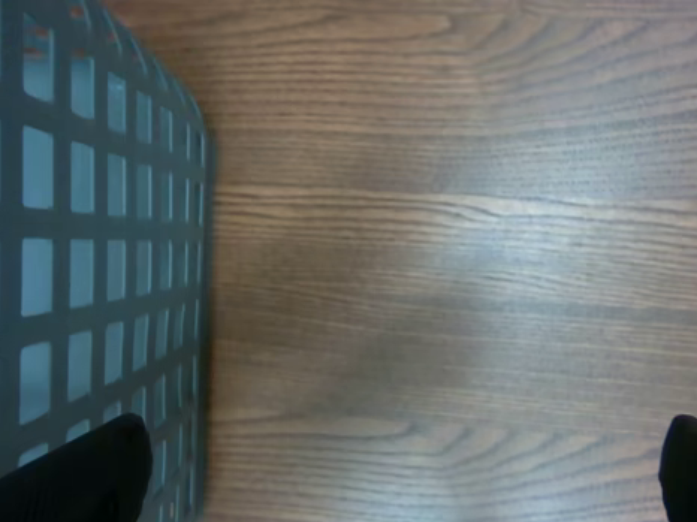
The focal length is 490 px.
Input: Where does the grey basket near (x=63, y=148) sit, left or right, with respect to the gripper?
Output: Left.
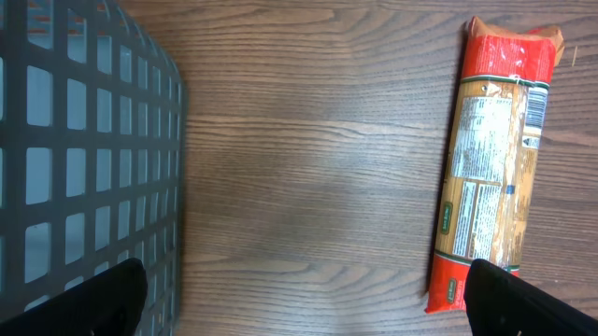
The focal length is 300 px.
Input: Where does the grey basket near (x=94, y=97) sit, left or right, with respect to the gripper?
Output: Left.
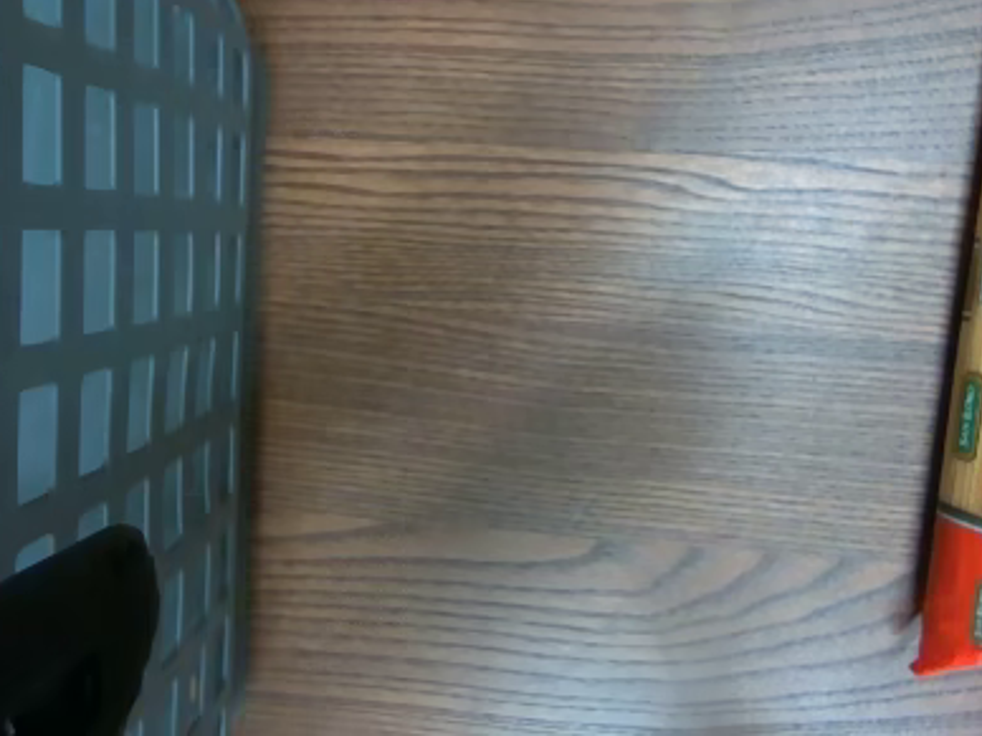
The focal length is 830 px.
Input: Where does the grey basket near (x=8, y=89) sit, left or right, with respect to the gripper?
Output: Left.
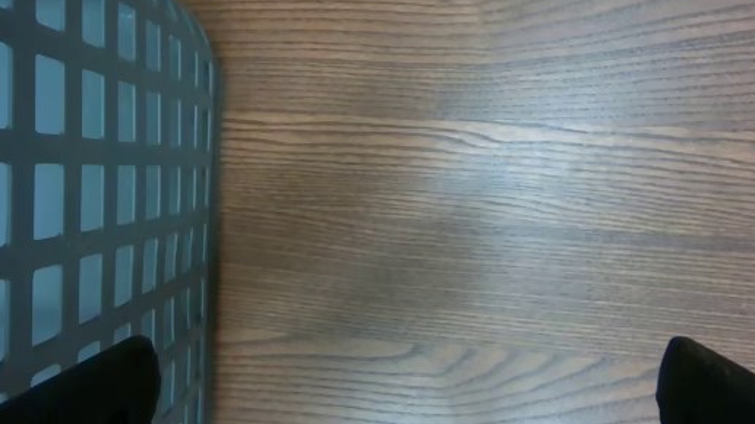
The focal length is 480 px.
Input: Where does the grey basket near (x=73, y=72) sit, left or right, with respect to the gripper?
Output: Left.
